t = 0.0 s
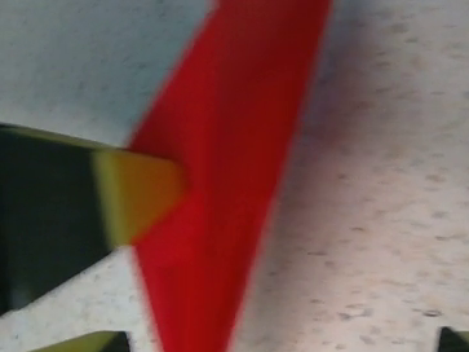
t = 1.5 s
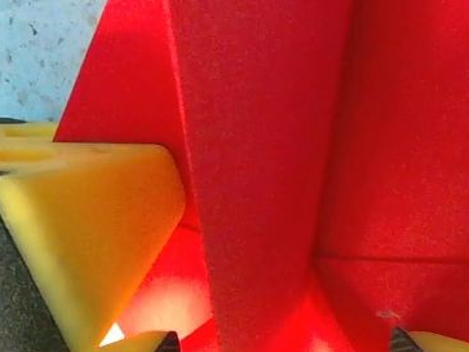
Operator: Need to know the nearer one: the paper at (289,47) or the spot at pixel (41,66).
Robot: the paper at (289,47)
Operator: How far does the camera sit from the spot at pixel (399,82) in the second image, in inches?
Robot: roughly 3.5 inches
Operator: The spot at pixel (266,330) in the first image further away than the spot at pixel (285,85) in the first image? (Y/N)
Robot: Y
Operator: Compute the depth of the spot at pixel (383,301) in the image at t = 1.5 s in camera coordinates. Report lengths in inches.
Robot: roughly 3.9 inches
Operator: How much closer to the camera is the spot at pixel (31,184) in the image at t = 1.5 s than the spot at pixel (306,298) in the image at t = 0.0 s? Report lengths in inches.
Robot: 5.1 inches
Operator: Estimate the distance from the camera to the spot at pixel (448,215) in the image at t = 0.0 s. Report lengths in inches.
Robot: roughly 6.7 inches
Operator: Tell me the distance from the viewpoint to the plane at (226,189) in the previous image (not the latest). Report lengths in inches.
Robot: roughly 7.5 inches
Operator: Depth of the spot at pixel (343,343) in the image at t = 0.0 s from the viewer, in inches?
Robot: roughly 7.7 inches
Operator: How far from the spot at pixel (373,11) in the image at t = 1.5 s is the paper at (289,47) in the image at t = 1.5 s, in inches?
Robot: roughly 0.8 inches
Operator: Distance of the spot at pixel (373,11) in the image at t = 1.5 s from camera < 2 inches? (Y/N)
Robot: N
